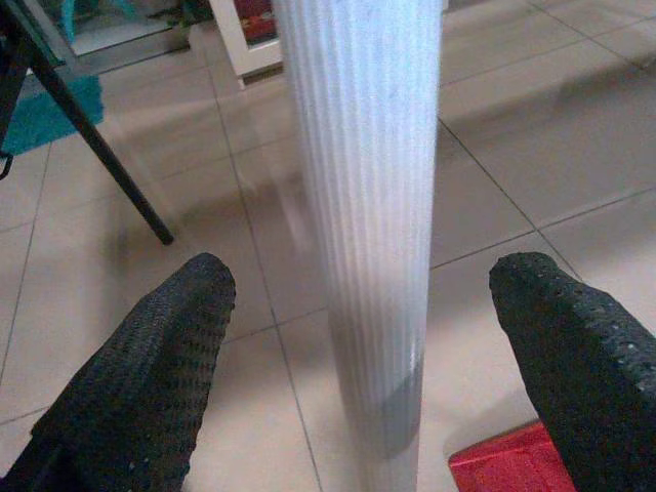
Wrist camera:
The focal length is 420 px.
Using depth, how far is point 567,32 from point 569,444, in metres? 1.368 metres or so.
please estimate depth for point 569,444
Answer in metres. I'd estimate 0.070 metres.
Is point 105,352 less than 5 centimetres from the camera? No.
